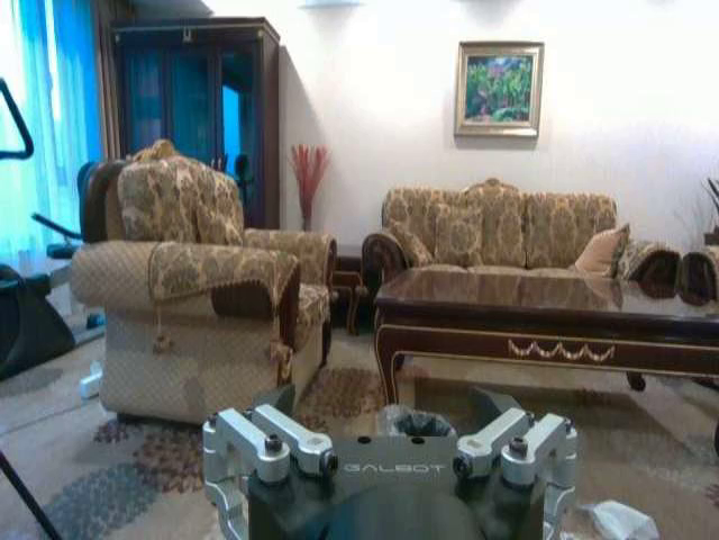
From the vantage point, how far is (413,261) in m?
2.879

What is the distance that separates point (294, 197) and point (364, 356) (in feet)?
5.712

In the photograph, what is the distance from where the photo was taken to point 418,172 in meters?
3.635

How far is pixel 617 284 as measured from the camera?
90.93 inches

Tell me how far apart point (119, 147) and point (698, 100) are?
547.1 centimetres

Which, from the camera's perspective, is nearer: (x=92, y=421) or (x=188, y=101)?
(x=92, y=421)

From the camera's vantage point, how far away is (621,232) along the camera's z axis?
2.761 metres

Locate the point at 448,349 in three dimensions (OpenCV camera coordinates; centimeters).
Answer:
(39.0, 27.2, 168.3)

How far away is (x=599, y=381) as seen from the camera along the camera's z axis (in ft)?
7.667

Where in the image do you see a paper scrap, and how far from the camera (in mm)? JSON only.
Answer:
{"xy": [618, 520], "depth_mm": 1240}

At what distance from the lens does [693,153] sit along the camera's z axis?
129.57 inches

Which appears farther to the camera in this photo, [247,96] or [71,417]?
[247,96]

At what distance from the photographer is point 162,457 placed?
60.93 inches

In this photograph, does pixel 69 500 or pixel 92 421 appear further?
pixel 92 421

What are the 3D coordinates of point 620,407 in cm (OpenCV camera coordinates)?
(145.0, 58.3, 203.8)

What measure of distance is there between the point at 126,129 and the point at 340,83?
7.180 feet

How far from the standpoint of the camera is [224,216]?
7.081 ft

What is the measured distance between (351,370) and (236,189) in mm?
1184

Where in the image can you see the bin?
(413, 422)

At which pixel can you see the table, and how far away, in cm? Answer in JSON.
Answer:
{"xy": [551, 326], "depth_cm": 161.5}
